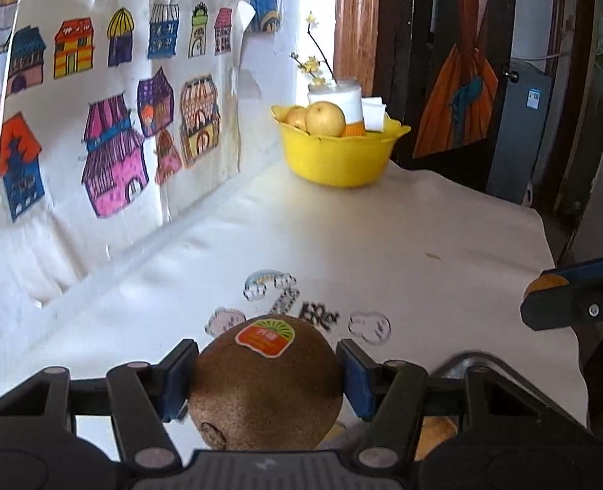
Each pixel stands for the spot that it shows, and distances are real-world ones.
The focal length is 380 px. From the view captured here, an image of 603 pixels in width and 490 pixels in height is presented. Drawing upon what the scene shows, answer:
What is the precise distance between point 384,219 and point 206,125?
0.876 ft

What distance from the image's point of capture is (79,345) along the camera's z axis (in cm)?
28.6

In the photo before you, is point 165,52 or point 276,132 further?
point 276,132

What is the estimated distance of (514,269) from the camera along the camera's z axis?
43.7 cm

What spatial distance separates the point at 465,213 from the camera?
0.56m

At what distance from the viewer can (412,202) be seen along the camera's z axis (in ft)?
1.87

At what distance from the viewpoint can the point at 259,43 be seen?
1.682ft

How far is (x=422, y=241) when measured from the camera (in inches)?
18.99

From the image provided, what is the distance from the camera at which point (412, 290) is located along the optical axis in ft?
1.30

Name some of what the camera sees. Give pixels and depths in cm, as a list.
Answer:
- yellow bowl (337, 155): 52.7 cm
- brown kiwi (265, 387): 11.4 cm

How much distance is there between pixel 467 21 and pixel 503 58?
1.301 feet

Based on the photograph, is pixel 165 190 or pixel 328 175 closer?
pixel 165 190

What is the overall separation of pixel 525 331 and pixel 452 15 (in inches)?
35.21

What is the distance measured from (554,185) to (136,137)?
2.57 metres

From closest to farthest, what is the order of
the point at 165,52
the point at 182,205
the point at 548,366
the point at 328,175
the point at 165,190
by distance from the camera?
the point at 548,366 → the point at 165,52 → the point at 165,190 → the point at 182,205 → the point at 328,175

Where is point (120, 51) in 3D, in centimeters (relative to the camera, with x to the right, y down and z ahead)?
(-15.7, -17.6, 28.0)

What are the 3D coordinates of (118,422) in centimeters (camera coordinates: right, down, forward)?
(-3.8, 3.8, 6.7)

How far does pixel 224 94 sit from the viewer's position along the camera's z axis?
0.46 m
